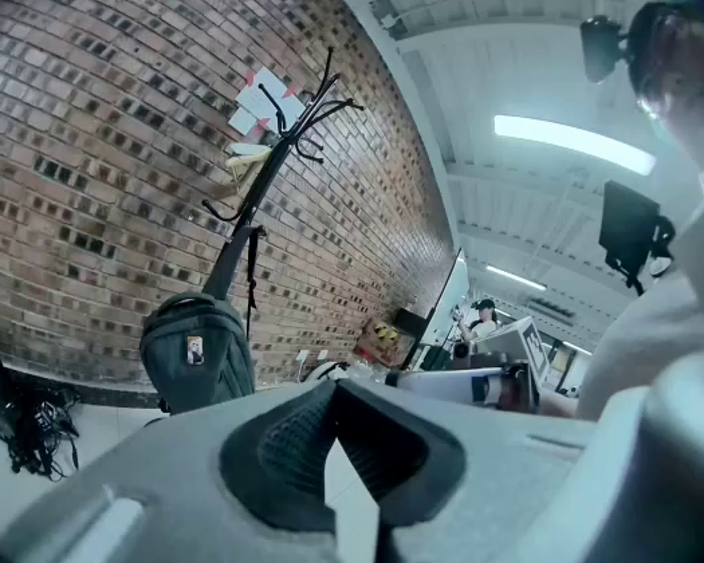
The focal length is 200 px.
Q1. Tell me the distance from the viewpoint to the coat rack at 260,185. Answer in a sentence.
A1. Looking through the camera, the coat rack at 260,185 is about 22.5 in away.

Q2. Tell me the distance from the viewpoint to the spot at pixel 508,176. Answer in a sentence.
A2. Looking through the camera, the spot at pixel 508,176 is about 77.6 in away.

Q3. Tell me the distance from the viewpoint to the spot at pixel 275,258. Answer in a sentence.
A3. Looking through the camera, the spot at pixel 275,258 is about 38.8 in away.

